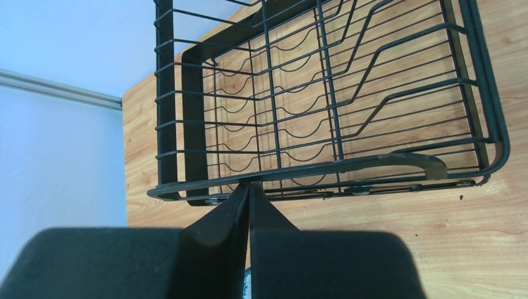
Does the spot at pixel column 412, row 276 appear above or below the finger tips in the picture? below
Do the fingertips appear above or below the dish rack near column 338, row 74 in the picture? below
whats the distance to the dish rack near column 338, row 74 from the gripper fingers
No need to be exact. 282 mm
